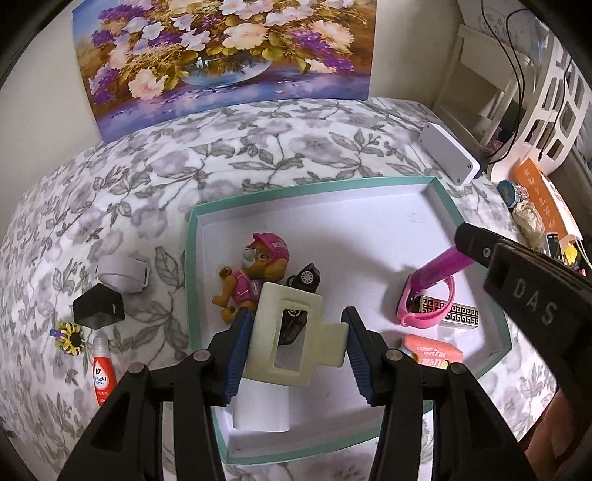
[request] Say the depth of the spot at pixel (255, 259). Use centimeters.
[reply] Around 17.7 centimeters.
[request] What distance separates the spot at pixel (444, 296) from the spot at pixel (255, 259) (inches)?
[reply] 7.6 inches
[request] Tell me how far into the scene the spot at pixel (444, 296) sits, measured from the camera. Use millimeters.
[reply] The spot at pixel (444, 296) sits about 197 millimeters away.
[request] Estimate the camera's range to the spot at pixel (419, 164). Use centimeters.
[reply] About 29.3 centimeters from the camera.
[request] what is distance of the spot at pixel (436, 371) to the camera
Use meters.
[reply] That's 0.067 meters.
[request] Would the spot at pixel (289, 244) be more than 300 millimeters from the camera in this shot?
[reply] No
